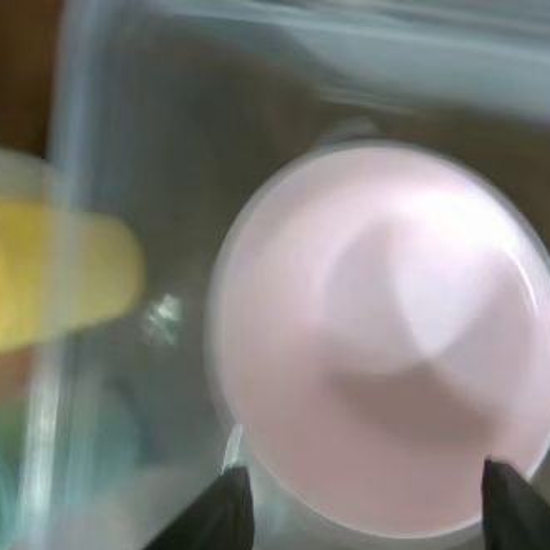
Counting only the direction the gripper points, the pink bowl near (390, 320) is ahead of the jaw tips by 12 centimetres.
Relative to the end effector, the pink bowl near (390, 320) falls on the right.
